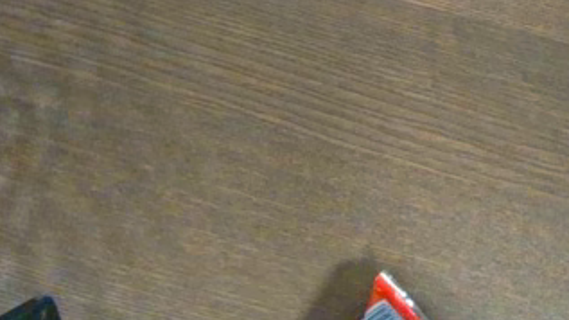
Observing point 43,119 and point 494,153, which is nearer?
point 494,153

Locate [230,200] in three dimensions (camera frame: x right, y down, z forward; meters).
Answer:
(-0.031, 0.024, 0.366)

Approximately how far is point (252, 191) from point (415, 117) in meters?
0.11

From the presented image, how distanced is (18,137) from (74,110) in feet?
0.12

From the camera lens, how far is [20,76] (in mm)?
387

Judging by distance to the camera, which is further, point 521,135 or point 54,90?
point 54,90

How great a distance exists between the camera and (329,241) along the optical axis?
1.175 ft

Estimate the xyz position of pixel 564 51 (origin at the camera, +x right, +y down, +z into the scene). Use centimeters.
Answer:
(18.5, -7.1, 36.2)

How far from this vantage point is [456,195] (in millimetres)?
356

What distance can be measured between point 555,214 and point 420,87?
116 millimetres

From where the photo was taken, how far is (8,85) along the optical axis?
0.39 metres

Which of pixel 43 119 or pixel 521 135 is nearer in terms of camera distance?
pixel 521 135

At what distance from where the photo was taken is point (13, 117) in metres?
0.38

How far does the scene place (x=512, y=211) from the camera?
352 mm

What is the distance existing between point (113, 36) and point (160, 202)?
11.1 centimetres

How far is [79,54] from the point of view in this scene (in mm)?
386

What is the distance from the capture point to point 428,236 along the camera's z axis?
1.161 feet

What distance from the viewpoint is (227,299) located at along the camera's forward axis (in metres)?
0.36

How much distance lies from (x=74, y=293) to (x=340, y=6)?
0.786 feet

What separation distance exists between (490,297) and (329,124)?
0.14m

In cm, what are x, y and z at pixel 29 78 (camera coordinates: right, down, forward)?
(-15.9, -5.2, 38.6)
